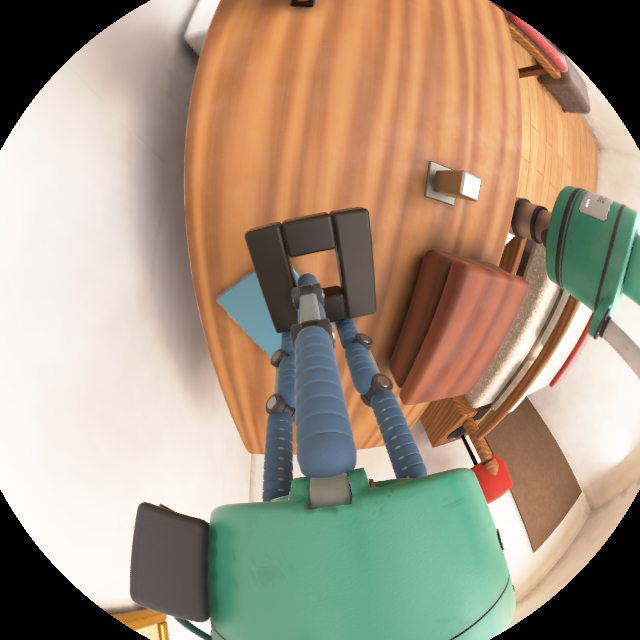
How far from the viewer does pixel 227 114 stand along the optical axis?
0.478 feet

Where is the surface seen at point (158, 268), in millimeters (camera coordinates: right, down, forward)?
(-436, -139, 465)

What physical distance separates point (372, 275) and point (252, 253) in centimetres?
8.7

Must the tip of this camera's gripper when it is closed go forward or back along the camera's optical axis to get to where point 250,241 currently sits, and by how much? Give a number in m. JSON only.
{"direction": "back", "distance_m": 0.043}

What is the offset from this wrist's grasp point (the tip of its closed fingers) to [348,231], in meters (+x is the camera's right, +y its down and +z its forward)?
(0.023, -0.057, -0.040)

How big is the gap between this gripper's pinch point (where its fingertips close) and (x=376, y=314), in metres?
0.16

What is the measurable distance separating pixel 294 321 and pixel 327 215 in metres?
0.08

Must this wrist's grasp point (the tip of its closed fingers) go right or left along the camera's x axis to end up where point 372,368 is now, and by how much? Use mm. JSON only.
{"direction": "right", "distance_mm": 38}

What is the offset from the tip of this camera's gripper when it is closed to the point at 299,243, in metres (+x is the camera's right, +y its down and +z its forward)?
(-0.010, -0.049, -0.039)

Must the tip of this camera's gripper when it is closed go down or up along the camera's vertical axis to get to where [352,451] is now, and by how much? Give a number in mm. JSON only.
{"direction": "down", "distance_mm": 34}

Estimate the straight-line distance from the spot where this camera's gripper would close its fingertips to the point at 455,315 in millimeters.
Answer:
161

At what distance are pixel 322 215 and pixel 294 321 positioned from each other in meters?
0.08

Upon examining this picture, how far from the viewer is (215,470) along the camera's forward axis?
0.77 m

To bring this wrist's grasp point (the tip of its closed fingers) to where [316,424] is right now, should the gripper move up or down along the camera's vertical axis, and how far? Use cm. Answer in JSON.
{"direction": "down", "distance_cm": 2.8}

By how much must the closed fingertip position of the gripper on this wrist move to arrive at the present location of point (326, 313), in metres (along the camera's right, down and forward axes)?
(0.009, -0.004, -0.006)

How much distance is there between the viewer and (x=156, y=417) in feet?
1.40

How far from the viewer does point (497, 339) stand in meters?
0.25

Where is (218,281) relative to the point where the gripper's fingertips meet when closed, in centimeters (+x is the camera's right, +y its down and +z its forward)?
(-12.6, -4.8, 8.0)

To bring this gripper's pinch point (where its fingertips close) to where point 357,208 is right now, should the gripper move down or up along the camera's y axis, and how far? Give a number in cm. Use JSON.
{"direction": "up", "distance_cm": 7.4}

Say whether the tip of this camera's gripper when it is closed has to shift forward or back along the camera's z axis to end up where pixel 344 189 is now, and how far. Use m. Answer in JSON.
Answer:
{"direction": "forward", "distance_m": 0.037}
